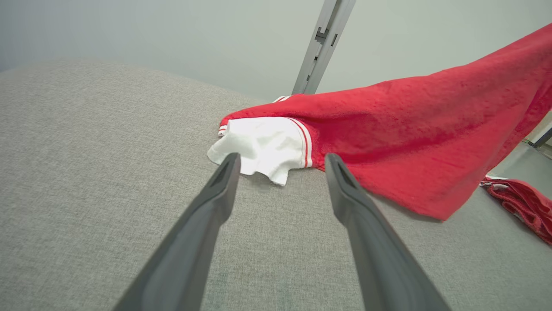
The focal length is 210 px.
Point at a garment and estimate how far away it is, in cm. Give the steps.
Pixel: (420, 132)
Endpoints: (378, 83), (413, 210)
Size in the image = √((413 − 378)² + (210 − 83)²) = 132 px
Physical size ≈ 16.4 cm
Depth = focal length × physical size ÷ size in the image = 210 × 16.4 ÷ 132 = 26.1 cm
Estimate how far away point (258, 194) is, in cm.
22.0
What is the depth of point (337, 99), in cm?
24.9
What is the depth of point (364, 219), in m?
0.07
